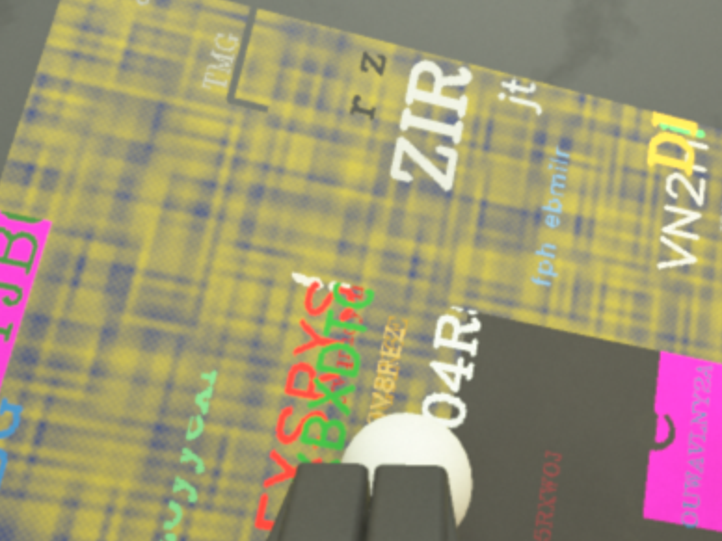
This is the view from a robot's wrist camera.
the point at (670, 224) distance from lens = 294 millimetres
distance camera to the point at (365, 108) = 287 millimetres
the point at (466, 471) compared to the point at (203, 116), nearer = The point at (466, 471)
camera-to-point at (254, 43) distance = 286 millimetres
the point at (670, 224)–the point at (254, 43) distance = 178 millimetres
